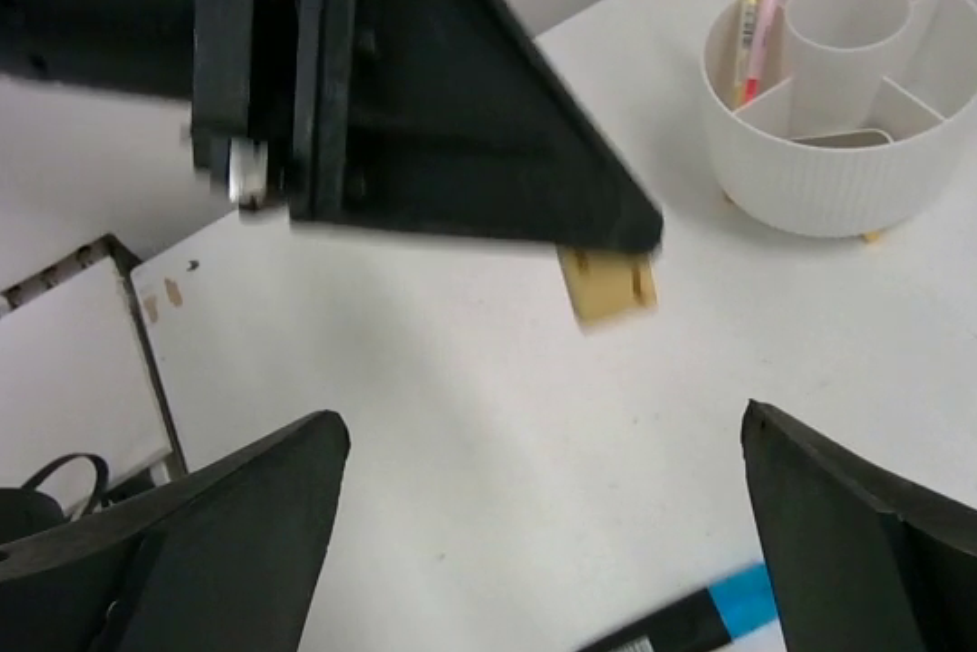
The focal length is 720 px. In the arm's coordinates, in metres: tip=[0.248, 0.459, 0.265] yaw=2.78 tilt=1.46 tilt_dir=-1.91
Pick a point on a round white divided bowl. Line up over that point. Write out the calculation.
Round white divided bowl: pixel (880, 55)
Going straight down, the gripper lands at: (645, 632)
Gap right in the picture ≈ 0.142 m
Gap up in the picture ≈ 0.238 m
Picture right, in the arm's axes = (cos(yaw), sin(yaw)) = (cos(2.78), sin(2.78)) = (-0.935, 0.354)
Picture up, in the arm's axes = (-sin(yaw), cos(yaw)) = (-0.354, -0.935)
Move = gap right * picture right + gap up * picture up = 0.142 * (-0.935, 0.354) + 0.238 * (-0.354, -0.935) = (-0.217, -0.172) m
Target = tip + move = (0.248, 0.459) + (-0.217, -0.172) = (0.031, 0.287) m
Distance to move = sqrt((-0.217)^2 + (-0.172)^2) = 0.277 m
Lined up before moving (within 0.02 m)? 0.277 >= 0.02, so no
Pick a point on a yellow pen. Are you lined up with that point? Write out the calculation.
Yellow pen: pixel (748, 22)
Going straight down, the gripper lands at: (645, 632)
Gap right in the picture ≈ 0.089 m
Gap up in the picture ≈ 0.307 m
Picture right, in the arm's axes = (cos(yaw), sin(yaw)) = (cos(2.78), sin(2.78)) = (-0.935, 0.354)
Picture up, in the arm's axes = (-sin(yaw), cos(yaw)) = (-0.354, -0.935)
Move = gap right * picture right + gap up * picture up = 0.089 * (-0.935, 0.354) + 0.307 * (-0.354, -0.935) = (-0.192, -0.256) m
Target = tip + move = (0.248, 0.459) + (-0.192, -0.256) = (0.056, 0.203) m
Distance to move = sqrt((-0.192)^2 + (-0.256)^2) = 0.320 m
Lined up (within 0.02 m)? 0.320 >= 0.02, so no
